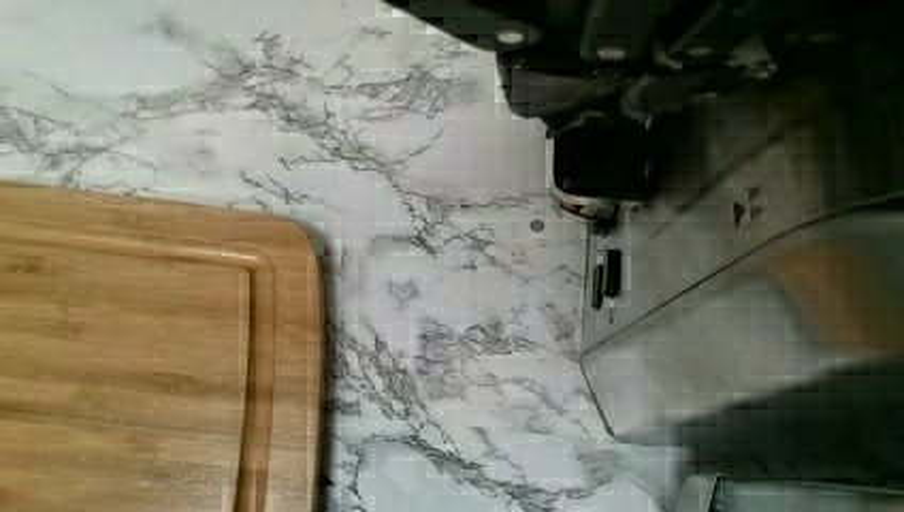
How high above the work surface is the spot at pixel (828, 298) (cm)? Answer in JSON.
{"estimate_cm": 15.1}
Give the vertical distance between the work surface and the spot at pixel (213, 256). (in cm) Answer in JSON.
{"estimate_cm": 1.8}
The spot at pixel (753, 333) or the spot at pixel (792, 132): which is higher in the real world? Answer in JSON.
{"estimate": "spot at pixel (792, 132)"}
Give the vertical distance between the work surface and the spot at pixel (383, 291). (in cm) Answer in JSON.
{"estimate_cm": 0.0}
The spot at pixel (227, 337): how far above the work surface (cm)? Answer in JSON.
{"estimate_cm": 1.9}
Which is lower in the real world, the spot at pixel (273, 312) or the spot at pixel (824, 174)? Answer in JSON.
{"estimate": "spot at pixel (273, 312)"}
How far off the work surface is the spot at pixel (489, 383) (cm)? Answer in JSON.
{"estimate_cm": 0.0}
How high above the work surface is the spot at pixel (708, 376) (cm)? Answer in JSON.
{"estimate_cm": 10.6}
